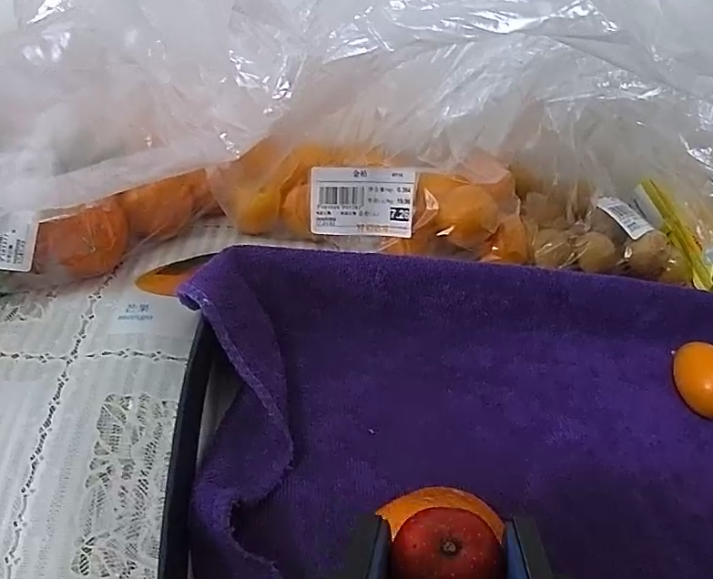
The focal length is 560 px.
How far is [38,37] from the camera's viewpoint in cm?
17.6

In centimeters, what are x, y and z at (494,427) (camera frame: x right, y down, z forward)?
(5.3, 5.3, 20.6)

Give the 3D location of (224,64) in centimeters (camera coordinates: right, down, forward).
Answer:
(-4.8, -8.0, 18.3)

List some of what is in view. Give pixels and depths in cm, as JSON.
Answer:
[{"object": "small red apple", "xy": [444, 563], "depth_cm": 9.6}, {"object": "purple towel", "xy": [545, 395], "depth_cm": 22.3}]

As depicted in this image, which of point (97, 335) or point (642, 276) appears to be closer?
point (97, 335)

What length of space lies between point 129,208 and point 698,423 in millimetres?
304

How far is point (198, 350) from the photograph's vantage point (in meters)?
0.182

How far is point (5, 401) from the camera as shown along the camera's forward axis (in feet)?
0.639

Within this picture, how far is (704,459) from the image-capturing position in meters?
0.200

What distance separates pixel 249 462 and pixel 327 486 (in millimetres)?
27

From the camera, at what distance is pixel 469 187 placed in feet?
0.954

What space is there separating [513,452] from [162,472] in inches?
5.02

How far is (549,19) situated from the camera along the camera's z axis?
13.1 cm

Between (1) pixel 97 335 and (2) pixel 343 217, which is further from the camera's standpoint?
(2) pixel 343 217

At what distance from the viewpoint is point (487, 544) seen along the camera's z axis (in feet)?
0.324

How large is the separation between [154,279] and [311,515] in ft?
0.504

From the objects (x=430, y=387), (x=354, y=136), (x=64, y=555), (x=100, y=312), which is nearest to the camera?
(x=64, y=555)

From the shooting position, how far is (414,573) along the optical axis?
97 mm
